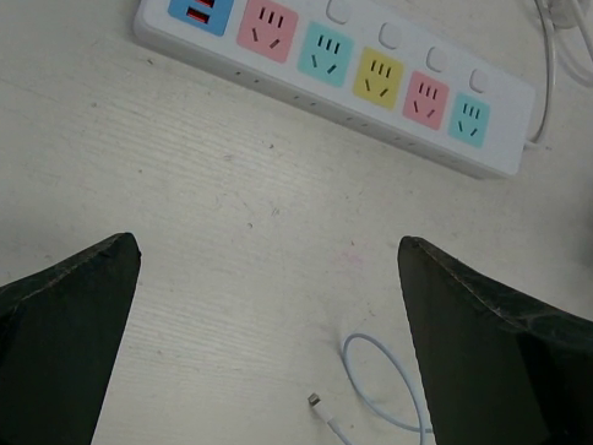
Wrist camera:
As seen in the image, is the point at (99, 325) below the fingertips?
yes
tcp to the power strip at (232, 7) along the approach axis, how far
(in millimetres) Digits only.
183
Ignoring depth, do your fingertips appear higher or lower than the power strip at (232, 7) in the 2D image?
lower
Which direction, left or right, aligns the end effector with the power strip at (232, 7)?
left
